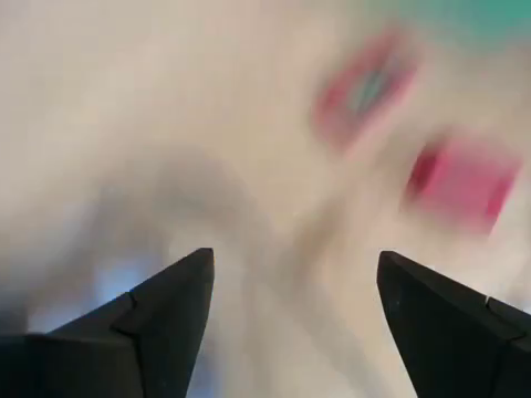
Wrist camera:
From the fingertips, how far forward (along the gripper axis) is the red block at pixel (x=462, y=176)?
127 mm.
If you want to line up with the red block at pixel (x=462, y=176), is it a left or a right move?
Right.
